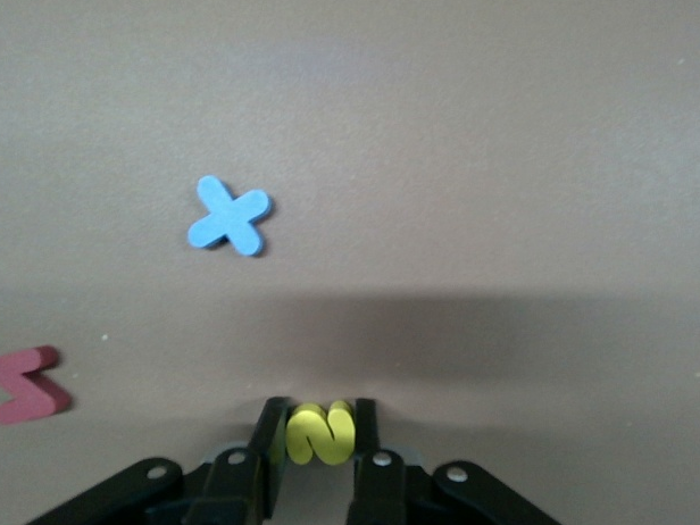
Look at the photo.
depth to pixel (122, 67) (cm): 15.6
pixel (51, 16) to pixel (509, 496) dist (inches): 8.2
